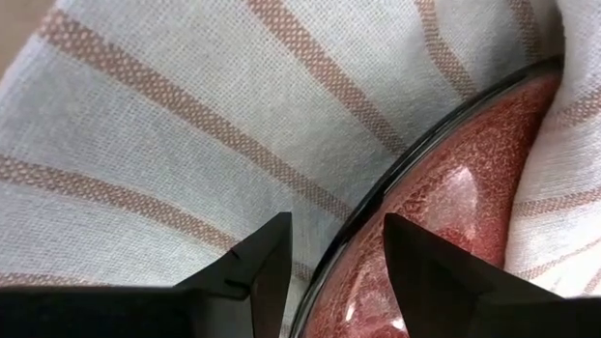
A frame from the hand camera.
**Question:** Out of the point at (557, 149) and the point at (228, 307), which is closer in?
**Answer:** The point at (228, 307).

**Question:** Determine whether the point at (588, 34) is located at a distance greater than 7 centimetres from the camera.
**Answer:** Yes.

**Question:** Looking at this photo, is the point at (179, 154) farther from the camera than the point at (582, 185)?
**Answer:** No.

